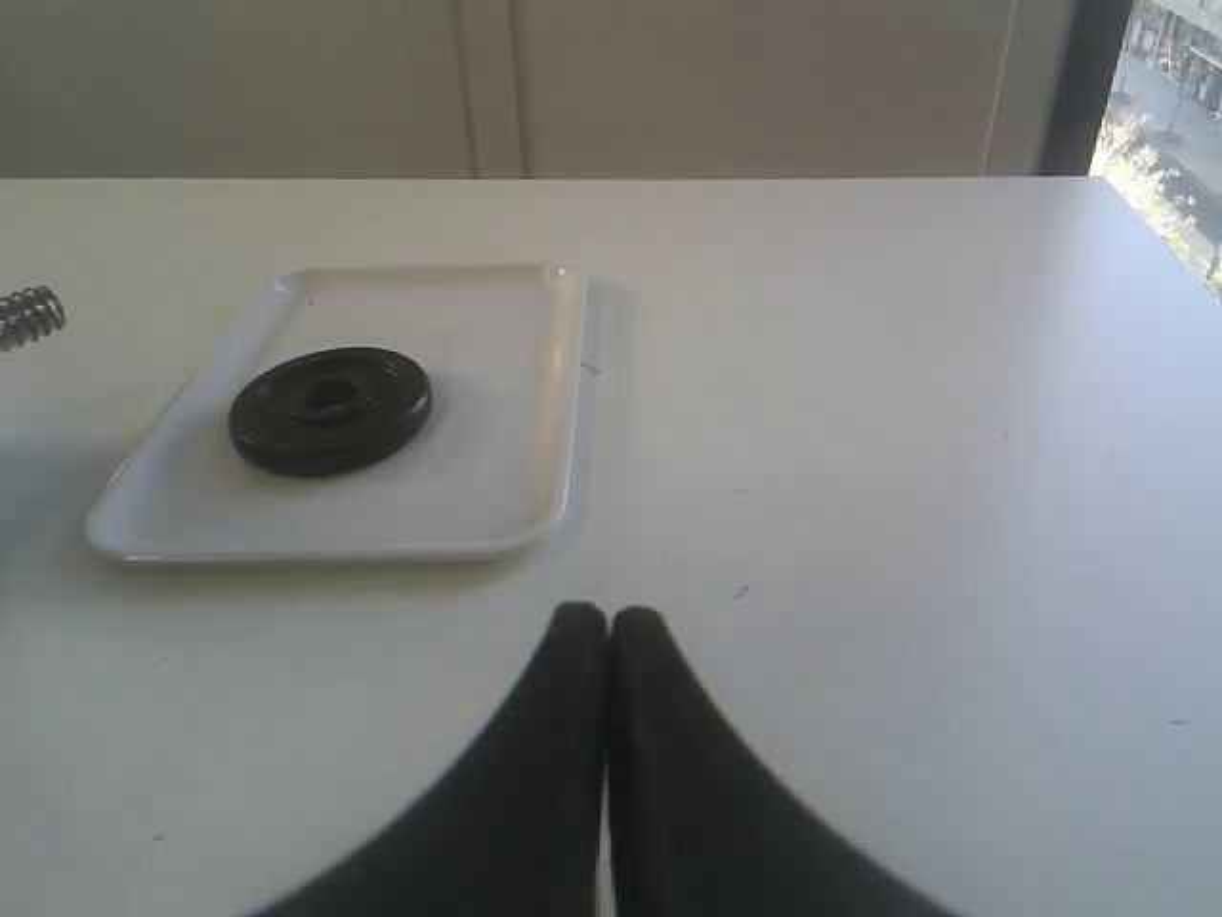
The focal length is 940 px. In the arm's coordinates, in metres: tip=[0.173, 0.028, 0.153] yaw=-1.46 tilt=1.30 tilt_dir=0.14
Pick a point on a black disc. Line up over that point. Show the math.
Black disc: at (329, 411)
Spot straight below the gripper: below the image
Gap right in the image ≈ -0.136 m
Gap up in the image ≈ 0.263 m
Image right, in the arm's axes = (cos(yaw), sin(yaw)) = (cos(-1.46), sin(-1.46)) = (0.111, -0.994)
Image up, in the arm's axes = (-sin(yaw), cos(yaw)) = (0.994, 0.111)
Move = gap right · image right + gap up · image up = -0.136 · (0.111, -0.994) + 0.263 · (0.994, 0.111) = (0.246, 0.164) m
New position = tip + move = (0.173, 0.028) + (0.246, 0.164) = (0.419, 0.192) m
Length of the move = √(0.246² + 0.164²) = 0.296 m
Lined up already (within 0.02 m)? 0.296 ≥ 0.02, so no
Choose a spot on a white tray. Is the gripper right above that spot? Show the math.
White tray: at (478, 486)
Spot straight below the gripper: below the image
Gap right in the image ≈ -0.067 m
Gap up in the image ≈ 0.226 m
Image right, in the arm's axes = (cos(yaw), sin(yaw)) = (cos(-1.46), sin(-1.46)) = (0.111, -0.994)
Image up, in the arm's axes = (-sin(yaw), cos(yaw)) = (0.994, 0.111)
Move = gap right · image right + gap up · image up = -0.067 · (0.111, -0.994) + 0.226 · (0.994, 0.111) = (0.217, 0.092) m
New position = tip + move = (0.173, 0.028) + (0.217, 0.092) = (0.390, 0.120) m
Length of the move = √(0.217² + 0.092²) = 0.236 m
Lined up (within 0.02 m)? 0.236 ≥ 0.02, so no
